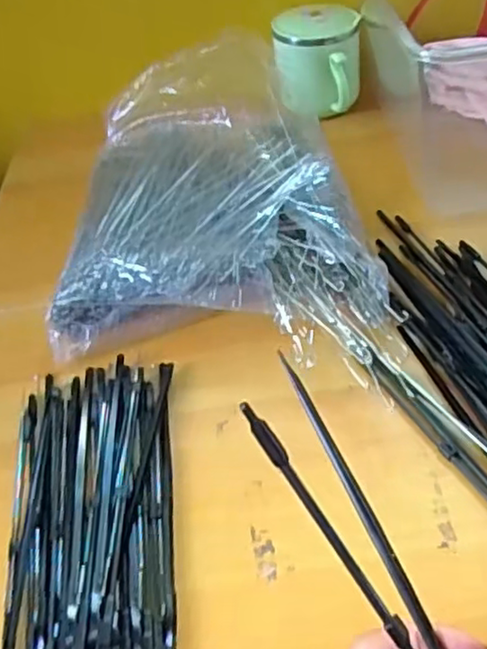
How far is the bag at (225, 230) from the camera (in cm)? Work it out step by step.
Opposite edges: (46, 317), (397, 317)
Physical span ≈ 25.1 cm
Span in the image = 397 − 46 = 351 px
Focal length ≈ 660 px
Depth = focal length × physical span ÷ span in the image = 660 × 25.1 ÷ 351 = 47.2 cm
